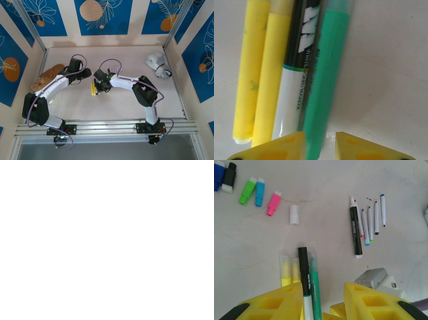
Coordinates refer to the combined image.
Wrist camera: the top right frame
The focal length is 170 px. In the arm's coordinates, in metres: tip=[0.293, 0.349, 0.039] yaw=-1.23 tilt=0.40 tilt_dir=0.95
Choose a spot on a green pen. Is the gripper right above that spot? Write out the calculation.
Green pen: pixel (326, 70)
Going straight down, the gripper lands at: (325, 129)
Gap right in the picture ~ 0.000 m
Gap up in the picture ~ 0.037 m
Picture right, in the arm's axes = (cos(yaw), sin(yaw)) = (cos(-1.23), sin(-1.23)) = (0.334, -0.942)
Picture up, in the arm's axes = (-sin(yaw), cos(yaw)) = (0.942, 0.334)
Move = gap right * picture right + gap up * picture up = 0.000 * (0.334, -0.942) + 0.037 * (0.942, 0.334) = (0.035, 0.012) m
Goal = tip + move = (0.293, 0.349) + (0.035, 0.012) = (0.328, 0.361) m
Distance to move = sqrt(0.035**2 + 0.012**2) = 0.037 m
Lined up (within 0.02 m)? 0.037 >= 0.02, so no
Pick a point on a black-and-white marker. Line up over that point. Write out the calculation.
Black-and-white marker: pixel (299, 60)
Going straight down, the gripper lands at: (325, 129)
Gap right in the picture ~ -0.015 m
Gap up in the picture ~ 0.042 m
Picture right, in the arm's axes = (cos(yaw), sin(yaw)) = (cos(-1.23), sin(-1.23)) = (0.334, -0.942)
Picture up, in the arm's axes = (-sin(yaw), cos(yaw)) = (0.942, 0.334)
Move = gap right * picture right + gap up * picture up = -0.015 * (0.334, -0.942) + 0.042 * (0.942, 0.334) = (0.035, 0.028) m
Goal = tip + move = (0.293, 0.349) + (0.035, 0.028) = (0.328, 0.377) m
Distance to move = sqrt(0.035**2 + 0.028**2) = 0.045 m
Lined up already (within 0.02 m)? 0.045 >= 0.02, so no
